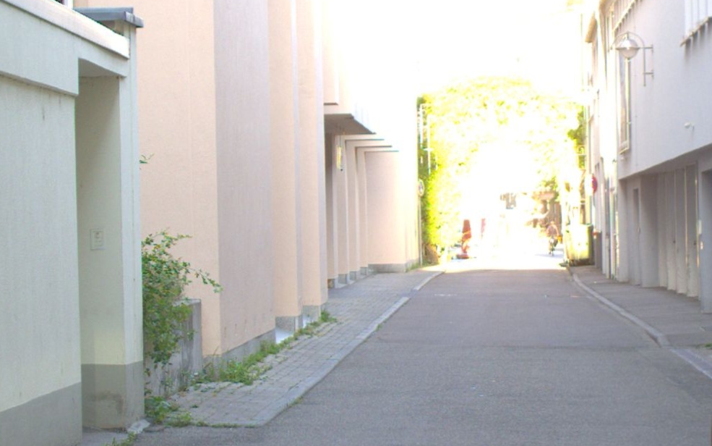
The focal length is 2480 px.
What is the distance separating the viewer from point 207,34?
80.4 feet

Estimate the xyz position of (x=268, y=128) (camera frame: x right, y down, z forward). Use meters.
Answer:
(-0.97, -1.04, 27.48)

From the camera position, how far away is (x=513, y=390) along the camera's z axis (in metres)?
23.9

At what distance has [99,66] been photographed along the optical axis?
17.0 m

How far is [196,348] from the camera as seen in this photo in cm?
1992

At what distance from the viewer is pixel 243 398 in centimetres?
2176

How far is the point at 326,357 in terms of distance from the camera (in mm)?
28619

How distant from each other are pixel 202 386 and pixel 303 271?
11.4m

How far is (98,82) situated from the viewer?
16.6m

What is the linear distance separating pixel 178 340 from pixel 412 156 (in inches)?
2246

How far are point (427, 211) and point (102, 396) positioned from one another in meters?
60.5

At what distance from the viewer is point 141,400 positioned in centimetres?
1868

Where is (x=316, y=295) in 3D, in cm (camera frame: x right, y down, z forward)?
(-53, 99, 3415)

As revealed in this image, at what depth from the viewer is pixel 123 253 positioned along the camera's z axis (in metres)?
18.7

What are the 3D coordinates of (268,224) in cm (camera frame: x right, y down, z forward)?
(-96, 2, 2734)
